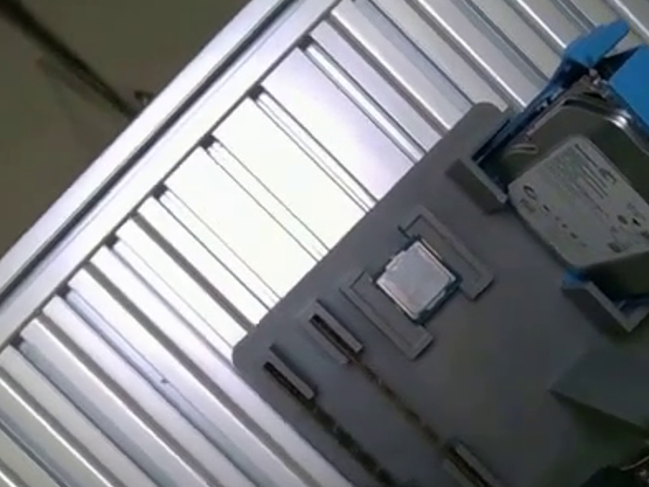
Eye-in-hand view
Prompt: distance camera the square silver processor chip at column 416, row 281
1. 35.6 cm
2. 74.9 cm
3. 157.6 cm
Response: 1

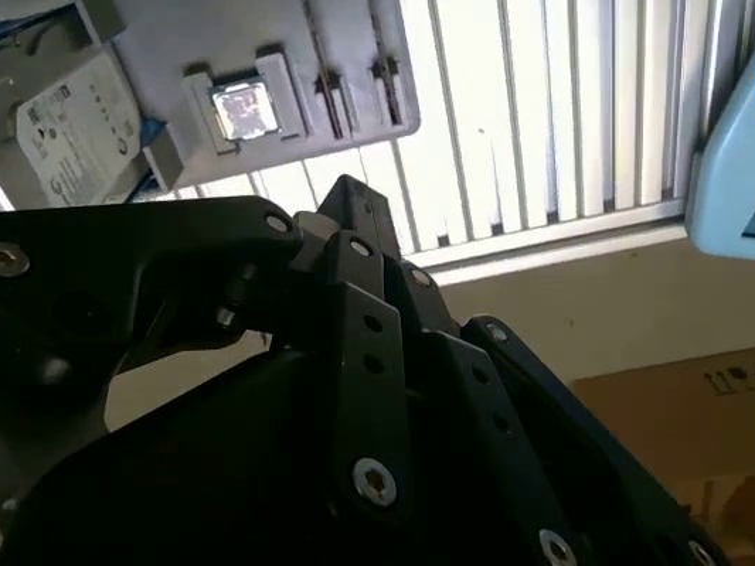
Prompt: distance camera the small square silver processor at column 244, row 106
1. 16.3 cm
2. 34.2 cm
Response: 2

